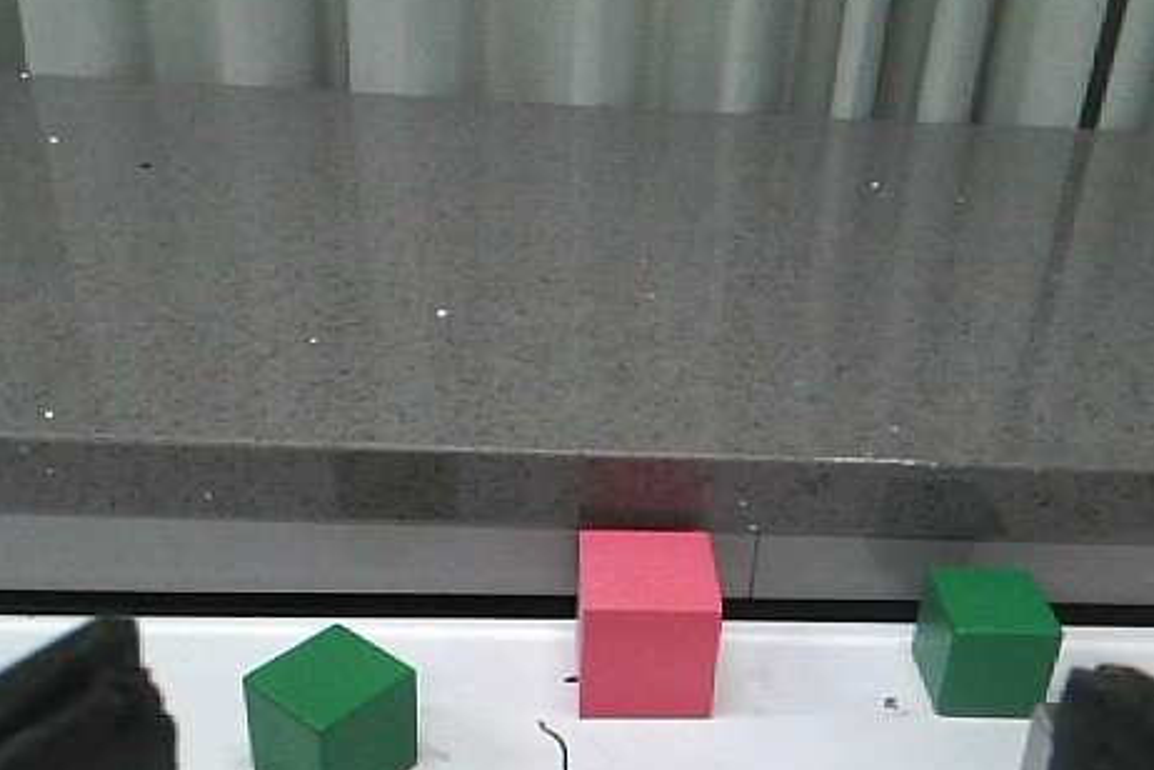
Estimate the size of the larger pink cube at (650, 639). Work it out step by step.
Real size ≈ 8.0 cm
Opposite edges: (650, 533), (650, 716)
Size in pixels = 716 - 533 = 183 px
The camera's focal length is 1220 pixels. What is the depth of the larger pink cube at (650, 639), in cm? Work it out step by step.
Depth = focal length × real size / size in pixels = 1220 × 8.0 / 183 = 53.3 cm
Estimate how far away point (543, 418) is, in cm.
57.6
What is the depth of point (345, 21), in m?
1.092
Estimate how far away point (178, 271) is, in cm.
69.9
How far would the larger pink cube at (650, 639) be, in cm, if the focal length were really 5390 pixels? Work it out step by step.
Depth = focal length × real size / size in pixels = 5390 × 8.0 / 183 = 235.6 cm
